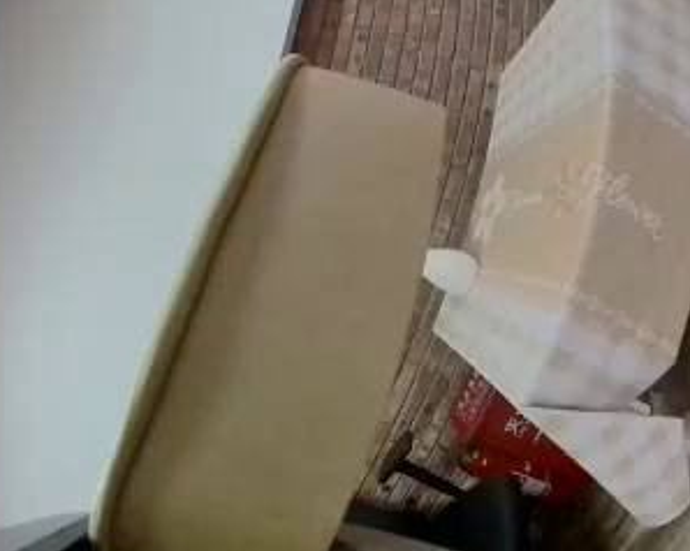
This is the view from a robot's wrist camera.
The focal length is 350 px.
How far back from the lens is the container located at (272,357) (millimeters)? Number only. Answer: 78
Compared with the surface at (228,526), is the surface at (77,147) farther from the camera? Answer: yes
Find the depth of the surface at (415,63). Report lengths in millimeters. Number only. Answer: 1277
What's the length of the vector from the surface at (77,147) to the container located at (272,357) (millimeters)? Number only. Answer: 1594
What's the z-distance of the surface at (86,424) from the camera (millimeters)? Number only. Answer: 1157
For this image, determine the depth of the surface at (260,68). Report lengths in millimeters. Number only. Answer: 1144
